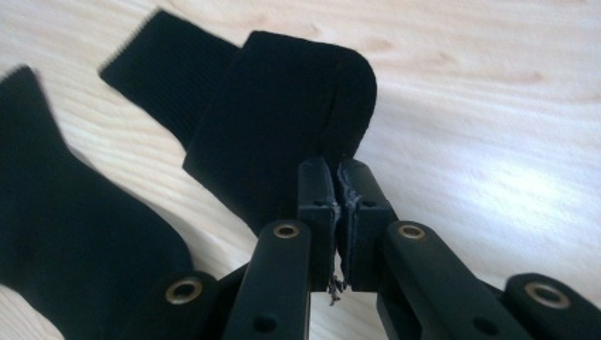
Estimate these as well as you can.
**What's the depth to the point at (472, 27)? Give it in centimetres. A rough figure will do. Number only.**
19

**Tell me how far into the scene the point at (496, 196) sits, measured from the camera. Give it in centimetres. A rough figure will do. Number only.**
15

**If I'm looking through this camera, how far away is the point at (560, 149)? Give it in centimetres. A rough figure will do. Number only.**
15

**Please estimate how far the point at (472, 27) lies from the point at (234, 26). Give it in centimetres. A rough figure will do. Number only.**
16

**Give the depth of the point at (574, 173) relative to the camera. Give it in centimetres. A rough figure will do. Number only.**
15

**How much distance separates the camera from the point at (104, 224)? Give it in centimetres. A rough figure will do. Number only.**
19

